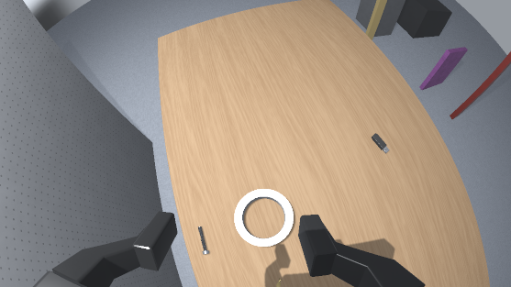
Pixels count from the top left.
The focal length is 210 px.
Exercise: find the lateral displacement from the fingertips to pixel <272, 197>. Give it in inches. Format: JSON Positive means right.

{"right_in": 1.7}

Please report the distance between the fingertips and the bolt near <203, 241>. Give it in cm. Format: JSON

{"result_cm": 31.2}

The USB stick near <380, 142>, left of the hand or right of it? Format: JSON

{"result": "right"}

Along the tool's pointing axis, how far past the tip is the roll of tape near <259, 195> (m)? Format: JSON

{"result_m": 0.260}

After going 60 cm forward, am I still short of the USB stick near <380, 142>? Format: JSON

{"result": false}

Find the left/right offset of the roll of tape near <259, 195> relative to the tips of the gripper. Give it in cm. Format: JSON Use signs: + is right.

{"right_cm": 1.8}

